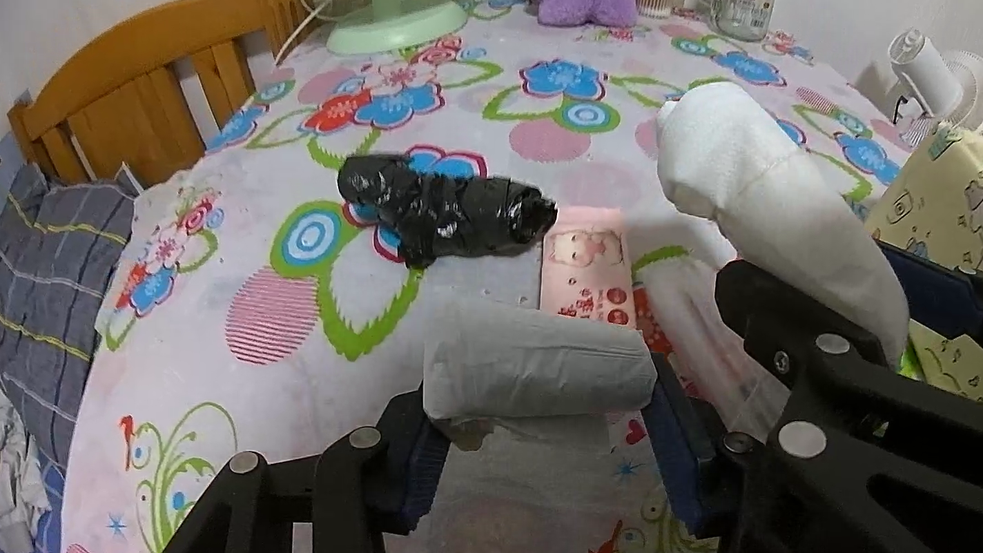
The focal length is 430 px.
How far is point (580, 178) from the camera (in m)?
0.247
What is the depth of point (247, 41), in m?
0.477
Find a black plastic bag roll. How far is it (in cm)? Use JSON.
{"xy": [442, 215], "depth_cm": 19.1}
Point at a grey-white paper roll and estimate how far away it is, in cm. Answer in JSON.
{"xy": [538, 369], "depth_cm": 9.1}
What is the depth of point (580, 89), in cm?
32.7
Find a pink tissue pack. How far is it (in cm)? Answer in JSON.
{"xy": [588, 273], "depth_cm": 18.8}
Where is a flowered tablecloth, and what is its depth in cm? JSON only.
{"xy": [199, 352], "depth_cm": 15.5}
